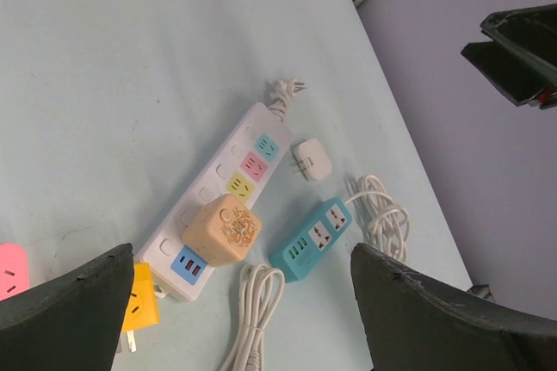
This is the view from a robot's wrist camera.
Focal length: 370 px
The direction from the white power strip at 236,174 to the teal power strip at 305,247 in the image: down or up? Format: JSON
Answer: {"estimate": "down"}
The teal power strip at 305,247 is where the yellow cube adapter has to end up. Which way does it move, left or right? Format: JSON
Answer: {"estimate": "right"}
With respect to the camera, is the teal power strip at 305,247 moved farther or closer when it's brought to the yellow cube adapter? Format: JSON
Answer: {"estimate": "closer"}
